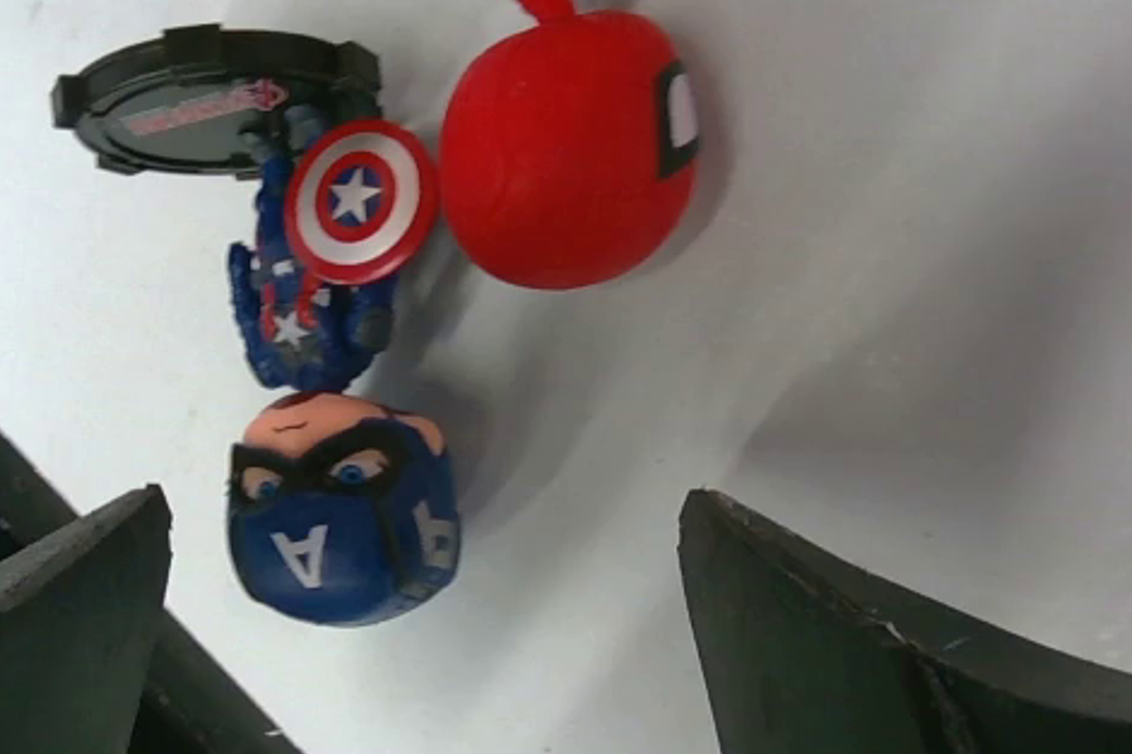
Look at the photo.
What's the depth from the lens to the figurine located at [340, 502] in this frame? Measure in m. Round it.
approximately 0.15 meters
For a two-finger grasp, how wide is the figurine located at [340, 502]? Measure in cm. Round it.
approximately 4 centimeters
